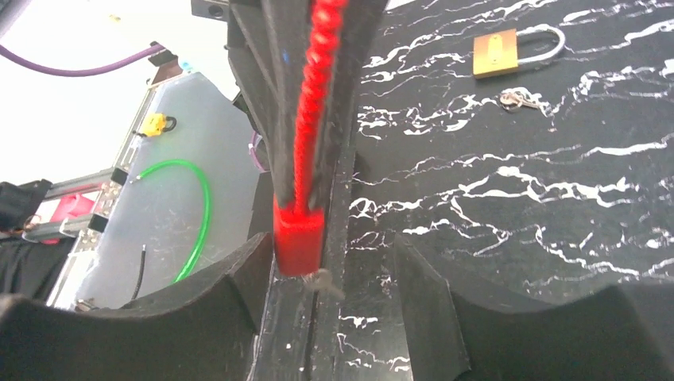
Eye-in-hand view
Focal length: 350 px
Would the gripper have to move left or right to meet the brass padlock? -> Right.
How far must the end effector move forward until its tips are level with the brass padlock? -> 31.6 cm.
